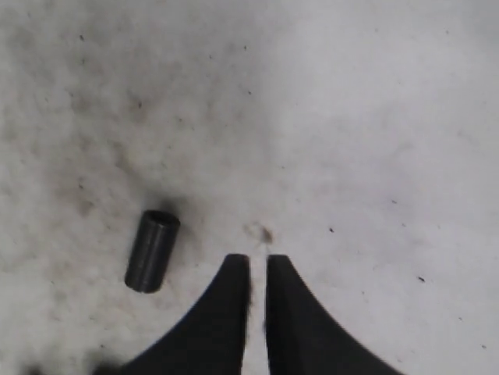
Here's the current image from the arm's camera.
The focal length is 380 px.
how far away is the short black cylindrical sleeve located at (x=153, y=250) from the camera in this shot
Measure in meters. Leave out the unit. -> 0.176
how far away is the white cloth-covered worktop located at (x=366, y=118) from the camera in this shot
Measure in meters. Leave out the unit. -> 0.176
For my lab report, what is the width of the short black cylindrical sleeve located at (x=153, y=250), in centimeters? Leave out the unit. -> 1.8
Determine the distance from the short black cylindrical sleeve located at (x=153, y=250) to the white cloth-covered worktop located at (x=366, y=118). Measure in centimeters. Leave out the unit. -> 11.4
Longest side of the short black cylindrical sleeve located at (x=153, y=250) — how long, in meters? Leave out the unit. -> 0.038
